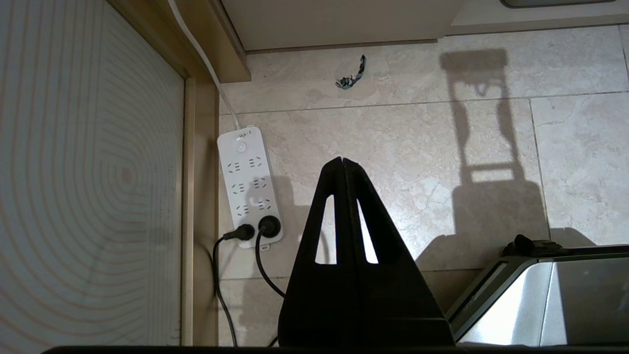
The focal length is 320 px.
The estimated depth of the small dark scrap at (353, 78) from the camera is 64 centimetres.
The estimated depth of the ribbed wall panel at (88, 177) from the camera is 31 centimetres.
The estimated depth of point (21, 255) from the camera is 24 centimetres.
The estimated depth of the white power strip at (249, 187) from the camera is 59 centimetres.
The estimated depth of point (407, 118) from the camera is 62 centimetres.
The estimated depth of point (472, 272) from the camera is 58 centimetres.
